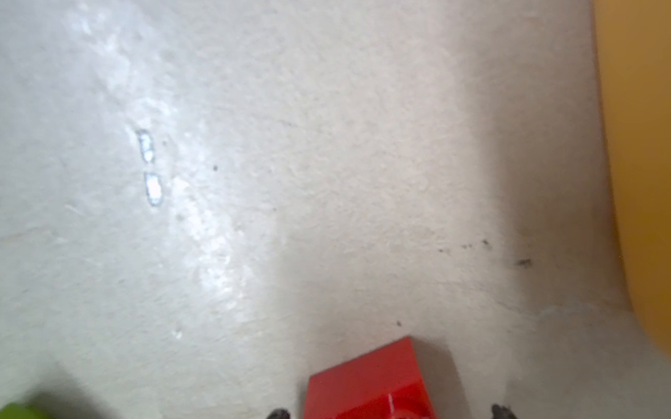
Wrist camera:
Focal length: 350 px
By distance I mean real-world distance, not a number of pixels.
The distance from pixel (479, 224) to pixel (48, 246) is 110 mm.
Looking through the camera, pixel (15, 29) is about 89 mm away.
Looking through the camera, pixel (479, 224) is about 91 mm away.
